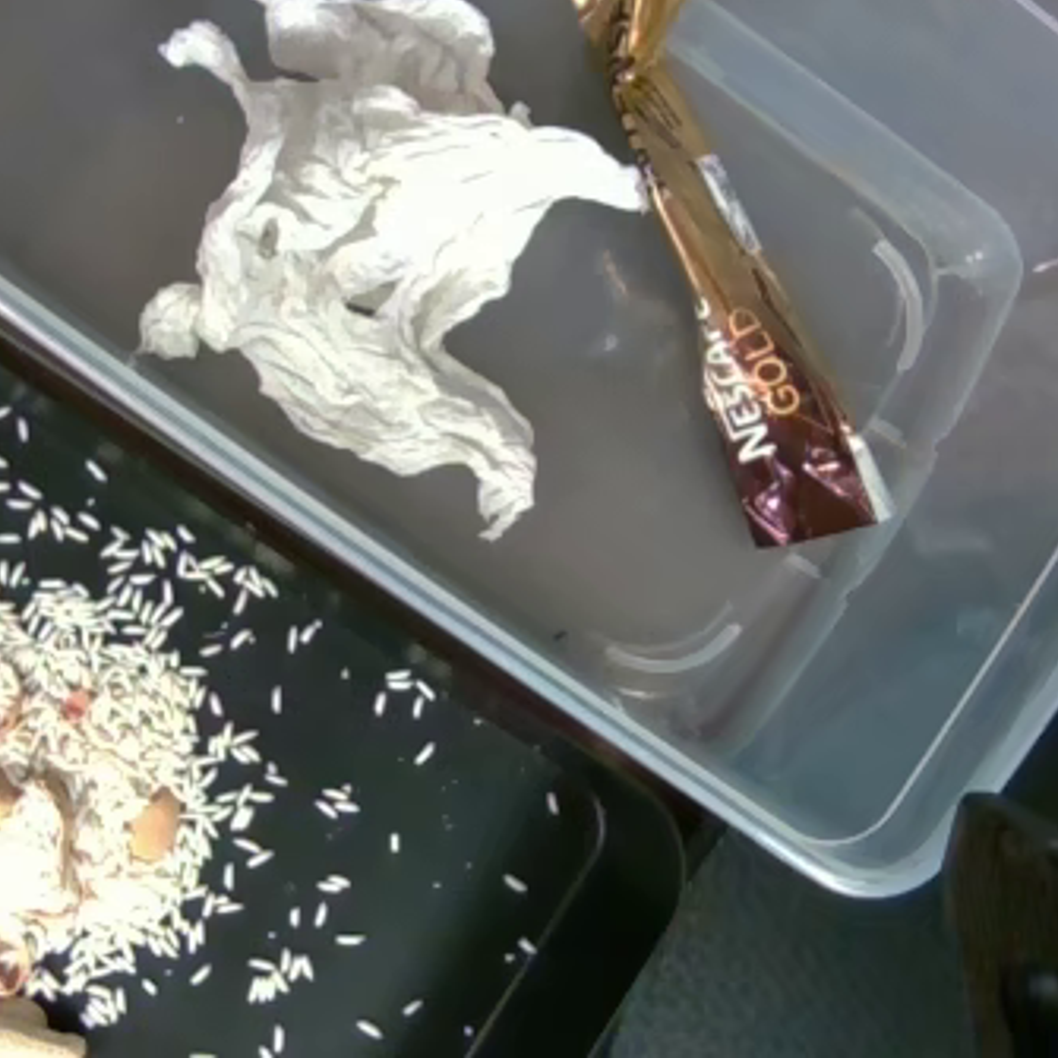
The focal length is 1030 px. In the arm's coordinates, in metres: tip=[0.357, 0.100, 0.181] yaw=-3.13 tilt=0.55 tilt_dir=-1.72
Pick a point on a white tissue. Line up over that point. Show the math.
White tissue: at (399, 184)
Spot straight below the gripper: (379, 676)
Error right in the image ≈ 0.001 m
Error up in the image ≈ 0.119 m
Image right, in the arm's axes = (cos(yaw), sin(yaw)) = (cos(-3.13), sin(-3.13)) = (-1.000, -0.012)
Image up, in the arm's axes = (-sin(yaw), cos(yaw)) = (0.012, -1.000)
Move = error right · image right + error up · image up = 0.001 · (-1.000, -0.012) + 0.119 · (0.012, -1.000) = (0.000, -0.119) m
New position = tip + move = (0.357, 0.100) + (0.000, -0.119) = (0.357, -0.019) m
Distance to move = √(0.000² + (-0.119)²) = 0.119 m
Lined up before the move (within 0.02 m)? 0.119 ≥ 0.02, so no
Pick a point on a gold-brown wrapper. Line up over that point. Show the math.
Gold-brown wrapper: at (806, 478)
Spot straight below the gripper: (379, 676)
Error right in the image ≈ 0.112 m
Error up in the image ≈ 0.055 m
Image right, in the arm's axes = (cos(yaw), sin(yaw)) = (cos(-3.13), sin(-3.13)) = (-1.000, -0.012)
Image up, in the arm's axes = (-sin(yaw), cos(yaw)) = (0.012, -1.000)
Move = error right · image right + error up · image up = 0.112 · (-1.000, -0.012) + 0.055 · (0.012, -1.000) = (-0.111, -0.056) m
New position = tip + move = (0.357, 0.100) + (-0.111, -0.056) = (0.246, 0.044) m
Distance to move = √((-0.111)² + (-0.056)²) = 0.124 m
Lined up before the move (within 0.02 m)? 0.124 ≥ 0.02, so no
